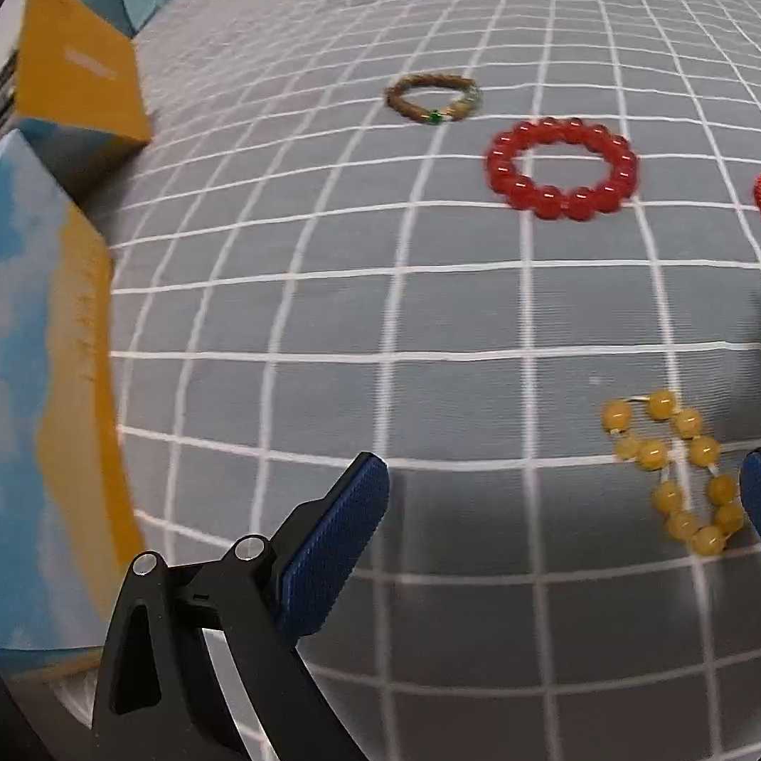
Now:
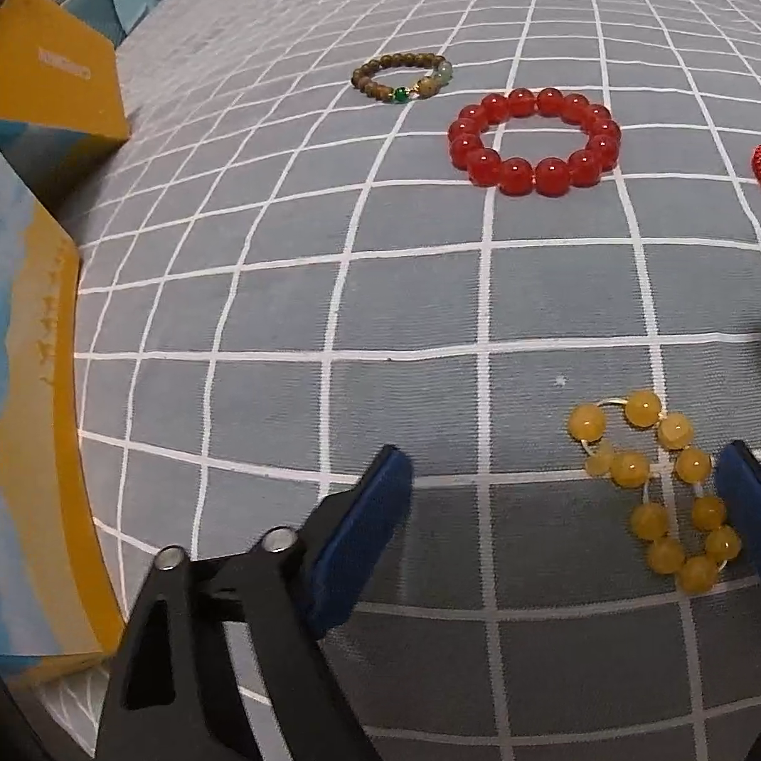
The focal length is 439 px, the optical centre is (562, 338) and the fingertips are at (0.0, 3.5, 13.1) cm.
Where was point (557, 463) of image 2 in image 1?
[592, 449]
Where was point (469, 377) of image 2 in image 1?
[515, 377]
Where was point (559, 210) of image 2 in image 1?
[587, 233]
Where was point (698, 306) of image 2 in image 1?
[706, 319]
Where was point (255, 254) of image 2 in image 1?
[307, 263]
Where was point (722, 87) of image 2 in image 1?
[727, 115]
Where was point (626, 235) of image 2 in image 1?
[645, 257]
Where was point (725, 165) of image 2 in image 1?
[729, 193]
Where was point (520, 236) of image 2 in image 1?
[555, 256]
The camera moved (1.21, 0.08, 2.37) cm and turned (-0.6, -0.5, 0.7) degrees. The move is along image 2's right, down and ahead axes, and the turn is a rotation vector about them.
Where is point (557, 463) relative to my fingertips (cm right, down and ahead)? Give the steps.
Match in image 1: (592, 449)
Lens distortion: small
Without the rotation = (592, 449) rotated by (0.6, 0.5, -0.7) degrees = (597, 444)
Disparity in x = 597 - 557 = 40 px
Pixels from centre = 597 - 562 = 35 px
Depth = (focal length * move right - pixels from centre * move ahead) / disparity = (439 * 1.21 - 35 * 2.37) / 40 = (531.19 - 82.95) / 40 = 448.24 / 40 = 11.2 cm
Right of the camera = (x - centre x) * depth / focal length = (557 - 562) * 11.2 / 439 = -0.1 cm
Down from the camera = (y - centre y) * depth / focal length = (463 - 338) * 11.2 / 439 = 3.2 cm
From the fingertips = (right, down, depth) - fingertips = (-0.1, 3.2, 11.2) - (0.0, 3.5, 13.1) = (-0.1, -0.3, -1.9) cm
If I closed now, would that point be between the fingertips? yes
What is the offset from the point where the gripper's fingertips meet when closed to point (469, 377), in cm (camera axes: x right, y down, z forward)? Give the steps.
Match in image 1: (515, 377)
Lens distortion: small
Without the rotation = (515, 377) rotated by (0.6, 0.5, -0.7) degrees = (519, 373)
Disparity in x = 519 - 469 = 50 px
Pixels from centre = 519 - 562 = -43 px
Depth = (focal length * move right - pixels from centre * move ahead) / disparity = (439 * 1.21 - (-43) * 2.37) / 50 = (531.19 - (-101.91)) / 50 = 633.1 / 50 = 12.7 cm
Right of the camera = (x - centre x) * depth / focal length = (469 - 562) * 12.7 / 439 = -2.7 cm
Down from the camera = (y - centre y) * depth / focal length = (377 - 338) * 12.7 / 439 = 1.1 cm
From the fingertips = (right, down, depth) - fingertips = (-2.7, 1.1, 12.7) - (0.0, 3.5, 13.1) = (-2.7, -2.4, -0.4) cm
If I closed now, would that point be between the fingertips? no
